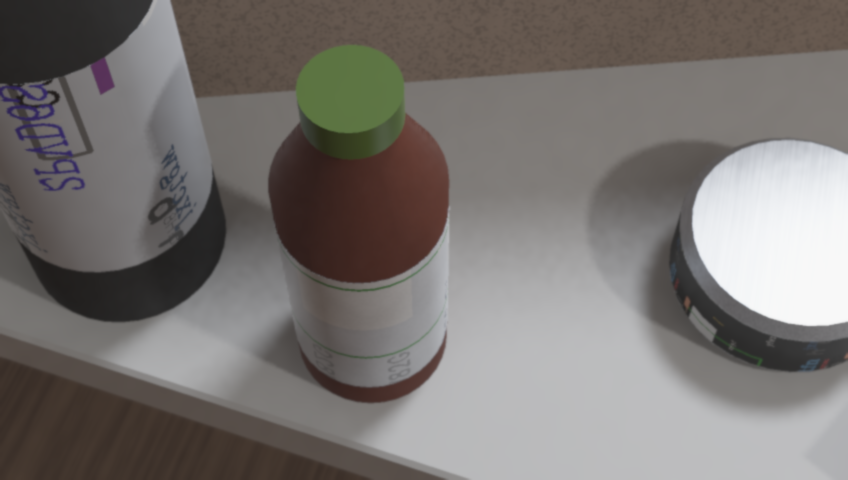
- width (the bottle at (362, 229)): 5.4 cm
